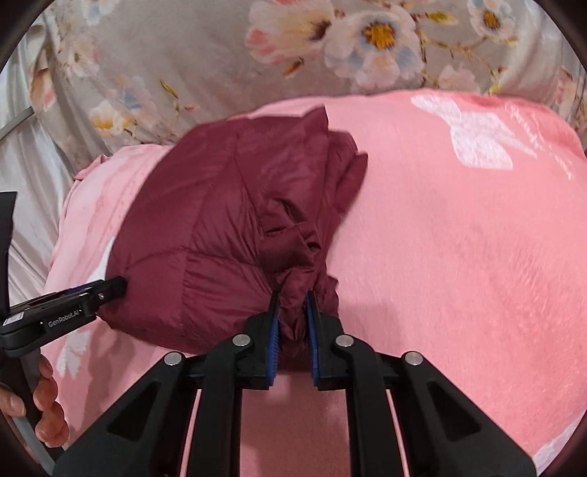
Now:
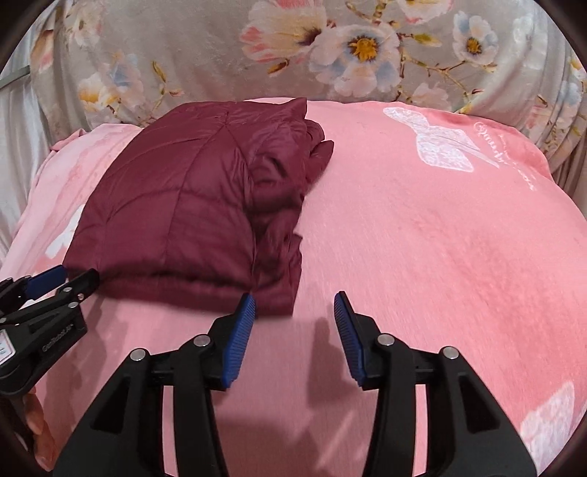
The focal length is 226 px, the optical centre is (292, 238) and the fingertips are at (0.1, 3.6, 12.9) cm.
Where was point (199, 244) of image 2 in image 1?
[214, 309]
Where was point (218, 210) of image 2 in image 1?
[230, 269]
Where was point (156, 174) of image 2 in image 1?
[165, 229]
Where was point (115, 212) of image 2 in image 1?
[131, 266]
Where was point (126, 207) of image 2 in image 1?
[140, 264]
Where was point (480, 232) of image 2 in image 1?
[523, 248]
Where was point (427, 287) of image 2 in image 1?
[466, 324]
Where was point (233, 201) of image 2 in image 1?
[244, 257]
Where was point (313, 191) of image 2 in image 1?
[348, 216]
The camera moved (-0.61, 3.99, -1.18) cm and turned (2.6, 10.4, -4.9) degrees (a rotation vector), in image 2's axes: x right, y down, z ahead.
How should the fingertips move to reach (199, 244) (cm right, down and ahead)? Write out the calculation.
Same point in image 1: (214, 309)
Lens distortion: small
Corrected for the turn = (214, 309) rotated by (-2.6, -10.4, 4.9) degrees = (156, 318)
Parallax in y = 318 - 244 = 74 px
Pixels from centre = 318 - 238 = 80 px
Depth = (focal length · move down - pixels from centre · move ahead) / parallax = (226 · 3.99 - 80 · (-1.18)) / 74 = (901.74 - (-94.4)) / 74 = 996.14 / 74 = 13.5 cm
Right of the camera ≈ -5.9 cm
Down from the camera ≈ 0.4 cm
From the fingertips = (right, down, depth) - fingertips = (-5.9, 0.4, 13.5) - (0.1, 3.6, 12.9) = (-6.0, -3.2, 0.6) cm
Between the fingers? no
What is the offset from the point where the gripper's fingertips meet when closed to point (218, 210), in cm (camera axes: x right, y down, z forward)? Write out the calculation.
Same point in image 1: (230, 269)
Lens distortion: small
Corrected for the turn = (230, 269) rotated by (-2.6, -10.4, 4.9) degrees = (179, 274)
Parallax in y = 274 - 210 = 64 px
Pixels from centre = 274 - 238 = 36 px
Depth = (focal length · move down - pixels from centre · move ahead) / parallax = (226 · 3.99 - 36 · (-1.18)) / 64 = (901.74 - (-42.48)) / 64 = 944.22 / 64 = 14.8 cm
Right of the camera ≈ -5.1 cm
Down from the camera ≈ -1.9 cm
From the fingertips = (right, down, depth) - fingertips = (-5.1, -1.9, 14.8) - (0.1, 3.6, 12.9) = (-5.2, -5.5, 1.9) cm
Between the fingers? no
